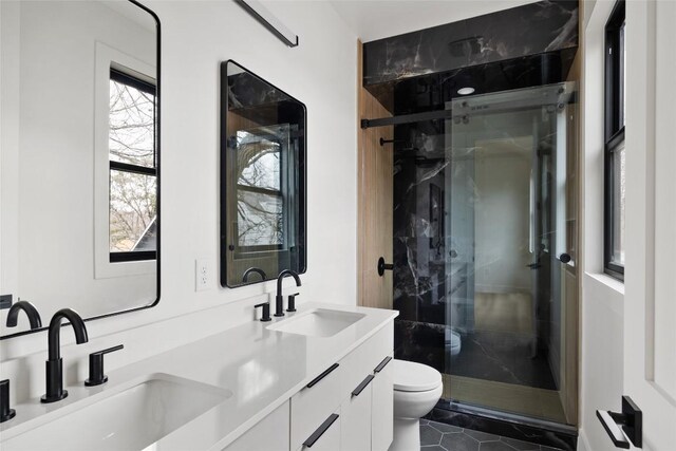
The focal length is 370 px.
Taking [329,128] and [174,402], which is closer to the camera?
[174,402]

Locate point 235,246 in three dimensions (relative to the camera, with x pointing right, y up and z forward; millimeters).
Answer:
(-426, -87, 1533)

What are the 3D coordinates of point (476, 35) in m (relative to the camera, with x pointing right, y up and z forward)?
(0.92, 1.26, 2.46)

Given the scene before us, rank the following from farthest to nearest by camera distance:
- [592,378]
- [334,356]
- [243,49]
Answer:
[592,378] → [243,49] → [334,356]

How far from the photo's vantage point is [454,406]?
2564mm

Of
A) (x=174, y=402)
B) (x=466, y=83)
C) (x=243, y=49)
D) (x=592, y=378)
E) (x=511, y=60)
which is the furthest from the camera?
(x=466, y=83)

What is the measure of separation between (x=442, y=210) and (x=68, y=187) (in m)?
2.89

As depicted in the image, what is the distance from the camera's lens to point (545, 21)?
7.48 ft

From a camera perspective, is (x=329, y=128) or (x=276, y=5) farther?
(x=329, y=128)

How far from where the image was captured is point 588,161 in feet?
6.58

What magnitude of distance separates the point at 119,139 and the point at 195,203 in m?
0.34

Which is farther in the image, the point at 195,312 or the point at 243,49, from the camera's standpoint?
the point at 243,49

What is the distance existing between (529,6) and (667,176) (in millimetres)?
2245

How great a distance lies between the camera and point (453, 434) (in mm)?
2404

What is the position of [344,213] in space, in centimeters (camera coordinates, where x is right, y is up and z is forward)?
(5, 8, 254)

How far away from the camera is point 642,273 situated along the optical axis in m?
0.69

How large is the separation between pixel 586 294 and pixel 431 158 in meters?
1.80

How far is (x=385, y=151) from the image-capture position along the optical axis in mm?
3303

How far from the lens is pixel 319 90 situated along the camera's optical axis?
2225 mm

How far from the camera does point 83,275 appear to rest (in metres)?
1.01

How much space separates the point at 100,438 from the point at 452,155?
2.46m

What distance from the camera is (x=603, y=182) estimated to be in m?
1.98

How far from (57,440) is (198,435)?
0.33 m
